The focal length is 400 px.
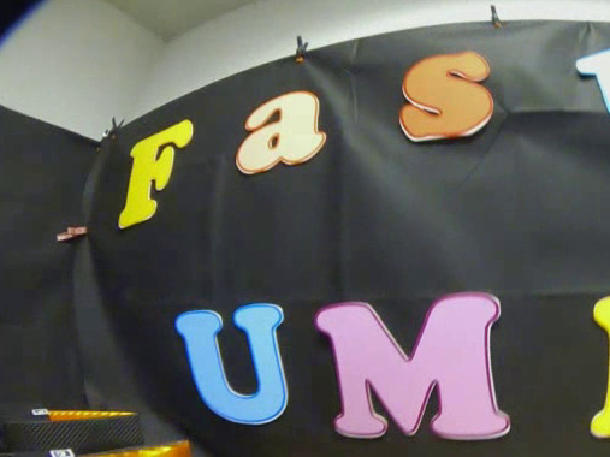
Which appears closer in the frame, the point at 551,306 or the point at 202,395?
the point at 551,306

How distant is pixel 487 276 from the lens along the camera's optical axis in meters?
0.589

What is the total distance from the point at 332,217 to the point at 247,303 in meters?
0.280

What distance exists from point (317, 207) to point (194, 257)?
0.348 meters

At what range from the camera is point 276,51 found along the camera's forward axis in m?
1.086

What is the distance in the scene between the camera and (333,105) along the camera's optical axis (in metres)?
0.854

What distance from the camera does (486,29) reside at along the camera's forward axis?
74.4 cm

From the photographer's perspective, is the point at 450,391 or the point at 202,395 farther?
the point at 202,395

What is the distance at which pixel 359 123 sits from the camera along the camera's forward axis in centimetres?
80.6

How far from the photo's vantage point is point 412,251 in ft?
2.183

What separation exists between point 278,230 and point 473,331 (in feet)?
1.521

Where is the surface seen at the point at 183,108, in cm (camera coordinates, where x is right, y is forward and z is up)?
(-41.9, 113.2, 43.0)

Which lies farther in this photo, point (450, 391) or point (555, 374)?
point (450, 391)

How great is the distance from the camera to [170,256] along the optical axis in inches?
38.17

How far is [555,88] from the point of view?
0.613 metres

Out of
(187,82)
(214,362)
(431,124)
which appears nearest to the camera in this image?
(431,124)

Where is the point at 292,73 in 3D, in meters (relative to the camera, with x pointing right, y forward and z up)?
(-0.074, 0.972, 0.465)

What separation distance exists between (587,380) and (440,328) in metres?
0.282

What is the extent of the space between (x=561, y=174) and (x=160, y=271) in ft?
3.109

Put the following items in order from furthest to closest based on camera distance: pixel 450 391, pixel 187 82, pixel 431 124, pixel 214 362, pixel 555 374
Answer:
pixel 187 82 > pixel 214 362 > pixel 431 124 > pixel 450 391 > pixel 555 374

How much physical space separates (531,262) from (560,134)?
11.42 inches

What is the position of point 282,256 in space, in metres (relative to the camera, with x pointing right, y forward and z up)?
(-0.048, 0.813, -0.064)

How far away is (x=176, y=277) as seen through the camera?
94.7cm
